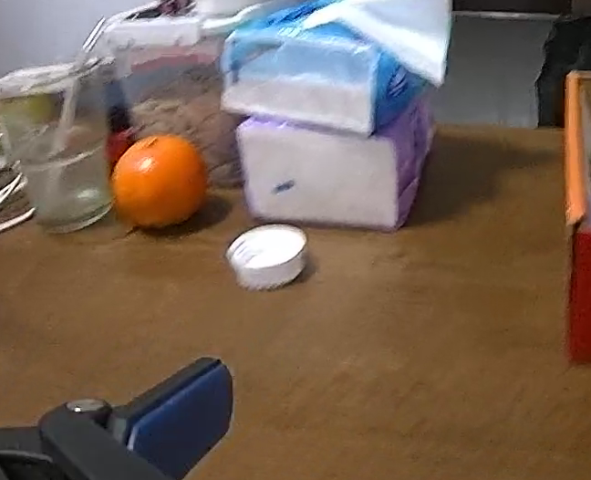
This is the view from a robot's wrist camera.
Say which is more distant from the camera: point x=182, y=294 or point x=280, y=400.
point x=182, y=294
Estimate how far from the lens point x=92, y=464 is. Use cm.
8.5
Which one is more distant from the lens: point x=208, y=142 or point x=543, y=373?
point x=208, y=142
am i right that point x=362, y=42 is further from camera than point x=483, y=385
Yes.
